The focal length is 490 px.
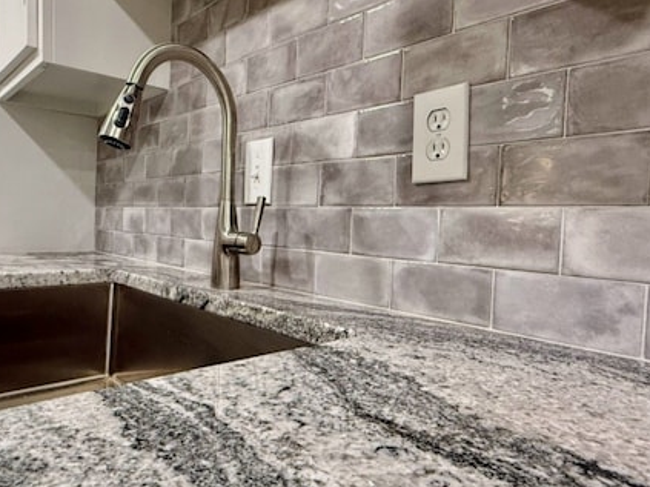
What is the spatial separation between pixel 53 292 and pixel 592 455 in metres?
0.93

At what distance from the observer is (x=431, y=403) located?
0.35 meters

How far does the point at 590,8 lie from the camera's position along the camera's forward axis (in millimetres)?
536

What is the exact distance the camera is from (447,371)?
0.43 metres

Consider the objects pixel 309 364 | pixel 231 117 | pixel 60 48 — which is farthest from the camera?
pixel 60 48

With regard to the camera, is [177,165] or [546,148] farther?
[177,165]

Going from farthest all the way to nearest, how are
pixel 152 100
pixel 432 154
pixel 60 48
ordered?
pixel 152 100, pixel 60 48, pixel 432 154

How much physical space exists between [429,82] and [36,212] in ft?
4.24

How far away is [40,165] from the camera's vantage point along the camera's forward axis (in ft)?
4.67

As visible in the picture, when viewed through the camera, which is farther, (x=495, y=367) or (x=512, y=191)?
(x=512, y=191)

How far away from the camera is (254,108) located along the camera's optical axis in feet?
3.06

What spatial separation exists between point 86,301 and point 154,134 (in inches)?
19.4

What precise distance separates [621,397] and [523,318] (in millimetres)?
188

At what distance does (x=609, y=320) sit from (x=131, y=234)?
1.16 meters

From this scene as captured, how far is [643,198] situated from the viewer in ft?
1.64

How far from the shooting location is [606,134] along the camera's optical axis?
1.71ft

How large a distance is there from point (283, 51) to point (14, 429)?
2.51 ft

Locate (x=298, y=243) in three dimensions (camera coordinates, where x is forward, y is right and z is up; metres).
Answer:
(0.84, -0.05, 0.00)

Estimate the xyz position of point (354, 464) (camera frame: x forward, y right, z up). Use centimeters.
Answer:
(25, 1, -11)

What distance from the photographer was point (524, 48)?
22.8 inches

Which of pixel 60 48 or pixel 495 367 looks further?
pixel 60 48

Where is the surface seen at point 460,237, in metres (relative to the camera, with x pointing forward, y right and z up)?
(0.63, 0.17, 0.01)

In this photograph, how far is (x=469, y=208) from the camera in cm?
62
